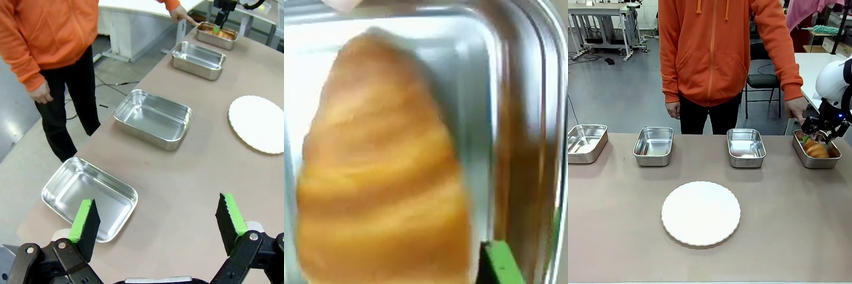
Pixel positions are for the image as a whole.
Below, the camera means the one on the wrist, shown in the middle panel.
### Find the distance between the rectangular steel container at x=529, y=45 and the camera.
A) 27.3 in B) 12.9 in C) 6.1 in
C

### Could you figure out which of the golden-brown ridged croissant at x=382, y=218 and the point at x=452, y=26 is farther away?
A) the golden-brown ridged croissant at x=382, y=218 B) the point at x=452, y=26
B

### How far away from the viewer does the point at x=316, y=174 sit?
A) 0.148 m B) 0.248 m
A

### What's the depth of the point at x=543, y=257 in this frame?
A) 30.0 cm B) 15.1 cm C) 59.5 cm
B

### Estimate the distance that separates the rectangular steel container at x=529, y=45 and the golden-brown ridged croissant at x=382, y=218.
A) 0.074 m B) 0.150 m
A

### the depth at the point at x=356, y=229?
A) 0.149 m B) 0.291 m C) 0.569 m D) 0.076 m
A

